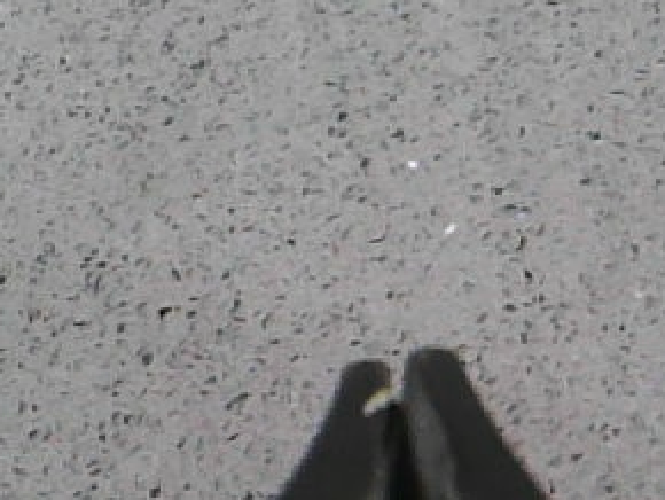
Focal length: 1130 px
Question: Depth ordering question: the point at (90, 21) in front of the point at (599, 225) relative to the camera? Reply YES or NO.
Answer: NO

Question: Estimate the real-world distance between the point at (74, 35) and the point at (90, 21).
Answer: 0.6 centimetres

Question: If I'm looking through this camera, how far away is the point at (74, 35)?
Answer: 29.7 centimetres

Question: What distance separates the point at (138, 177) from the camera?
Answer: 27.1 centimetres

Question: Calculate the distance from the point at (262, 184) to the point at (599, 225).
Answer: 7.8 centimetres

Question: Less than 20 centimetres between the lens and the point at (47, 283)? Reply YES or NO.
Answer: NO

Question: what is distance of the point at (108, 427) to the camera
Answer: 24.1 centimetres

